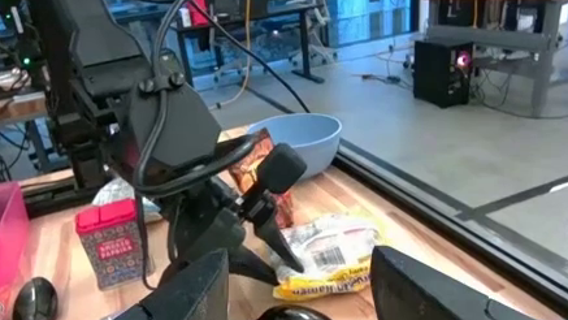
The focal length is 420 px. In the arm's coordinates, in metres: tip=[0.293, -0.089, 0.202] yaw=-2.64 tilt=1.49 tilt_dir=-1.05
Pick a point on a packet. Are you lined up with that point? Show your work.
Packet: pixel (330, 266)
Spot straight below the gripper: below the picture
Gap right in the picture ≈ 0.021 m
Gap up in the picture ≈ 0.259 m
Picture right, in the arm's axes = (cos(yaw), sin(yaw)) = (cos(-2.64), sin(-2.64)) = (-0.877, -0.481)
Picture up, in the arm's axes = (-sin(yaw), cos(yaw)) = (0.481, -0.877)
Move = gap right × picture right + gap up × picture up = 0.021 × (-0.877, -0.481) + 0.259 × (0.481, -0.877) = (0.106, -0.237) m
New position = tip + move = (0.293, -0.089) + (0.106, -0.237) = (0.399, -0.326) m
Length of the move = √(0.106² + (-0.237)²) = 0.260 m
Lined up (within 0.02 m)? 0.260 ≥ 0.02, so no
